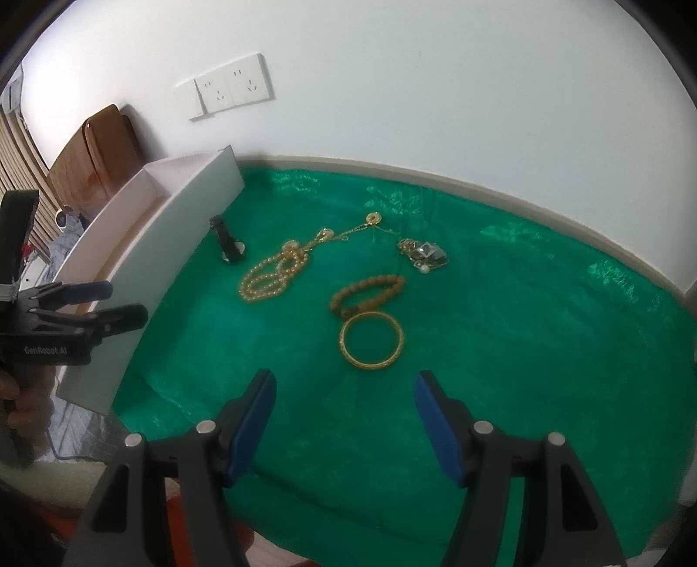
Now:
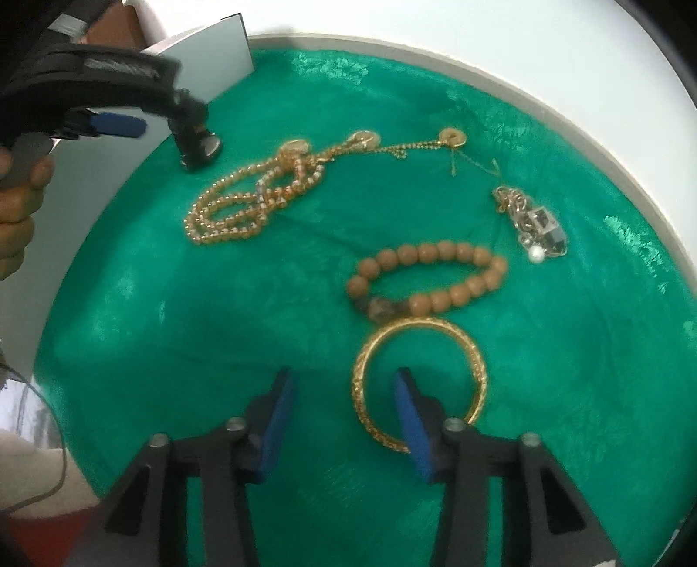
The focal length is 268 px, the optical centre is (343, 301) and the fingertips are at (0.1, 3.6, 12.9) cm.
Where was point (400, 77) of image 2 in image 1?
[339, 184]
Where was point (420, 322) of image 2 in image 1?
[365, 313]
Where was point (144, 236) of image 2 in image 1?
[213, 303]
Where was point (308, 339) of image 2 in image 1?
[316, 332]
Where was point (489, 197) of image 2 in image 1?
[396, 247]
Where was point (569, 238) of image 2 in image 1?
[450, 253]
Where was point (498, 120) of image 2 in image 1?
[398, 198]
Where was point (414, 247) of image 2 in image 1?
[356, 283]
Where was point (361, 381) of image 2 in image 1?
[343, 344]
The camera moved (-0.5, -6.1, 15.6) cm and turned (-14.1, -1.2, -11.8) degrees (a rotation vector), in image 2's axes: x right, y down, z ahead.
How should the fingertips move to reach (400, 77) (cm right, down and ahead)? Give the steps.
In image 1: (339, 184)
Lens distortion: too large to triangulate
Depth by eye ≈ 18.1 cm
Right of the camera ≈ 5.3 cm
Down from the camera ≈ -20.9 cm
Offset = (right, down, depth) - fingertips = (5.3, -20.9, 18.1) - (0.1, 3.6, 12.9) = (5.2, -24.5, 5.2) cm
Between the fingers? no
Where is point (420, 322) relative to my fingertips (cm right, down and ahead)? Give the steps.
In image 1: (365, 313)
Lens distortion: small
Without the rotation = (365, 313) rotated by (14.1, 1.2, 11.8) degrees = (375, 252)
Shift in y = 252 - 322 = -70 px
Pixels from centre = 252 - 301 = -49 px
Depth = (focal length · move down - pixels from centre · move ahead) / shift = (268 · (-6.1) - (-49) · 15.6) / (-70) = (-1634.8 - (-764.4)) / (-70) = -870.4 / (-70) = 12.4 cm
Right of the camera = (x - centre x) · depth / focal length = (420 - 343) · 12.4 / 268 = 3.6 cm
Down from the camera = (y - centre y) · depth / focal length = (322 - 301) · 12.4 / 268 = 1.0 cm
Offset = (right, down, depth) - fingertips = (3.6, 1.0, 12.4) - (0.1, 3.6, 12.9) = (3.5, -2.6, -0.5) cm
Between the fingers? no
